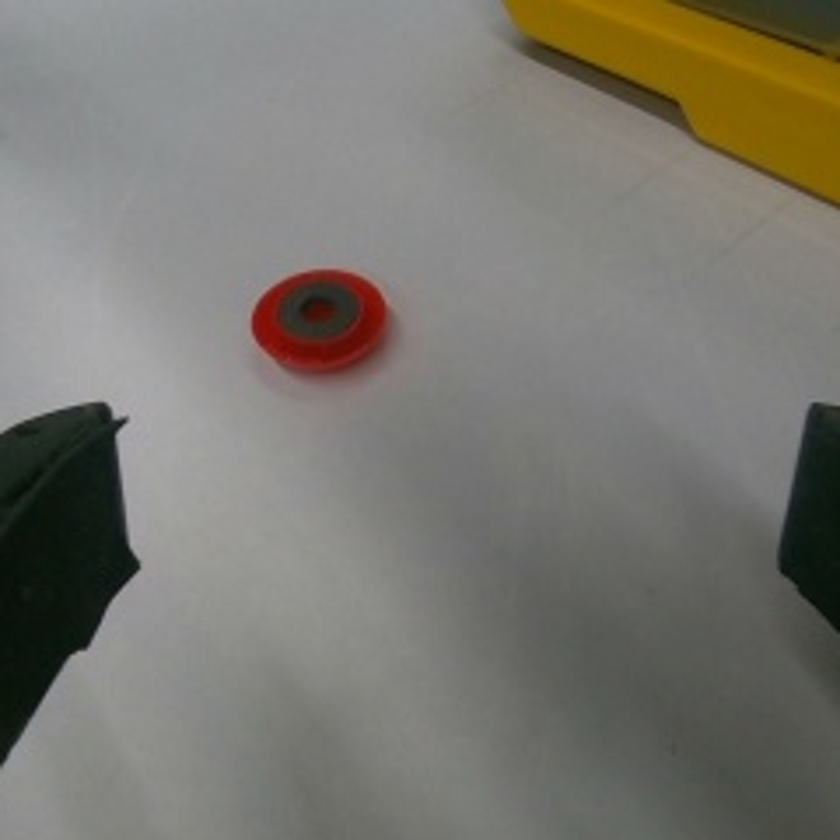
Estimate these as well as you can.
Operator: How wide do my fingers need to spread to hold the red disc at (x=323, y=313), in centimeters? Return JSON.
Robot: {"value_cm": 2.9}
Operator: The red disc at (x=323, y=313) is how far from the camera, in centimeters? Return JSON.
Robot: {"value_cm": 16.7}
